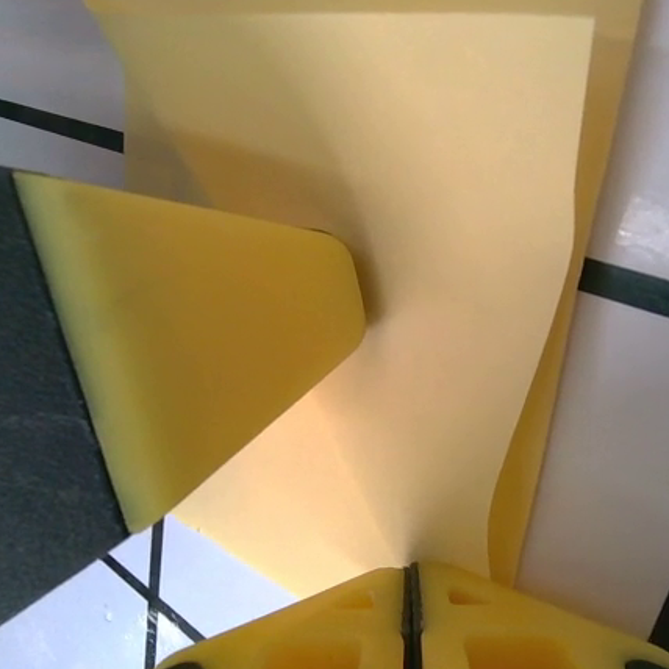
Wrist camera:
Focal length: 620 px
In my own camera frame, to point at the yellow sheet seen at (408,125) I have to go up.
Measured sideways from the fingers, the position of the yellow sheet seen at (408,125) is 0.1 centimetres left.
In the gripper's forward direction, the gap from the tips to the yellow sheet seen at (408,125) measures 1.7 centimetres.
